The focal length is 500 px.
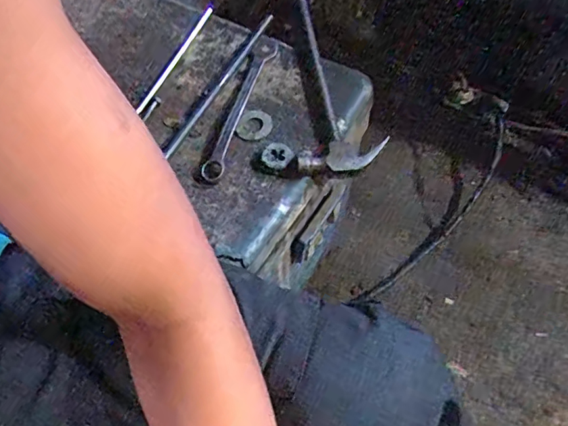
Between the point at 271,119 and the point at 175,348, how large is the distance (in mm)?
393

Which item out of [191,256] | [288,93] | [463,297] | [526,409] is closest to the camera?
[191,256]

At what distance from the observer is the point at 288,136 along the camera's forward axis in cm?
59.4

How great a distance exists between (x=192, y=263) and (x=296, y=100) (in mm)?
393

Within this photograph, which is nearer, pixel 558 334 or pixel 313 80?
pixel 313 80

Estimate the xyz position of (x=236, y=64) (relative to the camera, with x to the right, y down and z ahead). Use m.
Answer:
(-0.062, -0.192, 0.644)

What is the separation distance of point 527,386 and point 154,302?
0.757 m

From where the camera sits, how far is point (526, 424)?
79.5 cm

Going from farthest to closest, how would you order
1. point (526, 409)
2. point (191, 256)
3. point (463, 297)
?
point (463, 297) → point (526, 409) → point (191, 256)

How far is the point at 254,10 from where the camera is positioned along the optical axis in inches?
29.03

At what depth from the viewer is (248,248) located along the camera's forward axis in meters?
0.522

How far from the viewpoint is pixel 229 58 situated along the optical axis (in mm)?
666

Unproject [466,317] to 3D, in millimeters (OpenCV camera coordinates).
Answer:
(315, 180, 889)

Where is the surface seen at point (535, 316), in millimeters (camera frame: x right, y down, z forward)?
(427, 176, 883)

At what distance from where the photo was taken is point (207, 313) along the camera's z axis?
11.02 inches

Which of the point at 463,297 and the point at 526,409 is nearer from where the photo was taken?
the point at 526,409

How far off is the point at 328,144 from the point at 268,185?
8.9cm

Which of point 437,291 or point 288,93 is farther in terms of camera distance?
point 437,291

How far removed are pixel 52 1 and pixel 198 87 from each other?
469mm

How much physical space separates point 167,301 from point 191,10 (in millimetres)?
541

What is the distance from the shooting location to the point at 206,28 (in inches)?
26.96

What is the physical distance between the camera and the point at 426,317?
0.897 m

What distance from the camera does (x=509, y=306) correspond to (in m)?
0.892
